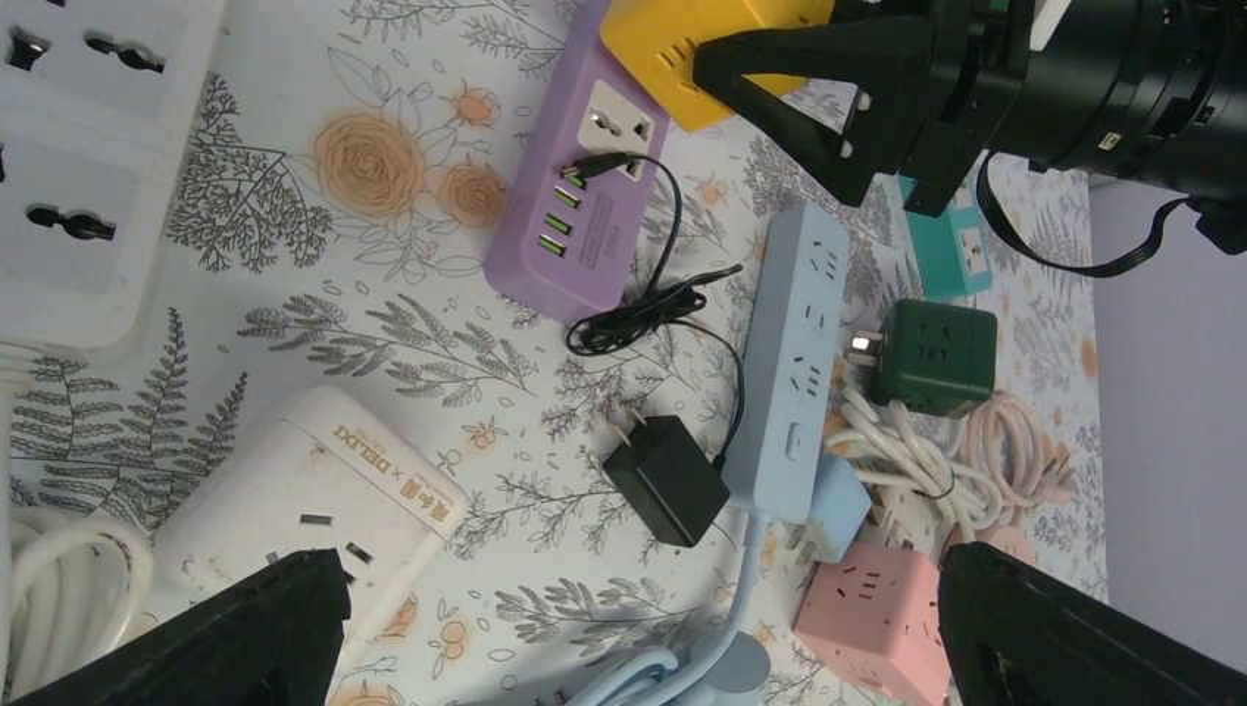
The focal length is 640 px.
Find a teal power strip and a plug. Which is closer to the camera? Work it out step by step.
Teal power strip: pixel (955, 268), depth: about 45.6 cm
Plug: pixel (660, 471), depth: about 27.2 cm
Comparison: 27.2 < 45.6
Closer to the camera: plug
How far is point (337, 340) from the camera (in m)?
0.22
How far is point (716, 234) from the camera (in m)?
0.35
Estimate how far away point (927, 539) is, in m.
0.41
